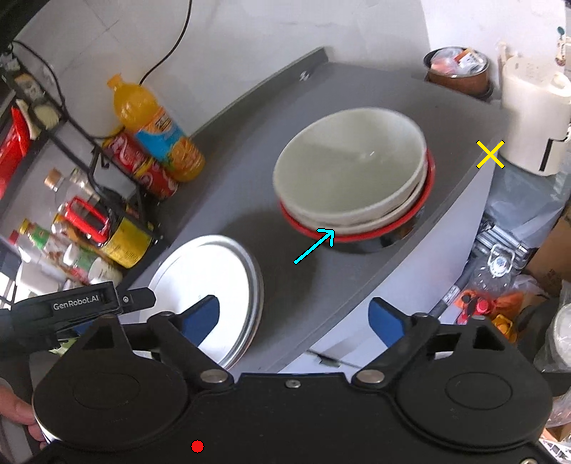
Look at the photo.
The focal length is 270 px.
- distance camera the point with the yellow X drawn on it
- 31.3 cm
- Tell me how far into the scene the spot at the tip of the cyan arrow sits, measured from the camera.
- 22.4 cm
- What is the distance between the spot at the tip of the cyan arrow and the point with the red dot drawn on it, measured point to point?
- 20.0 cm
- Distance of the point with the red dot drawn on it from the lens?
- 3.5 cm
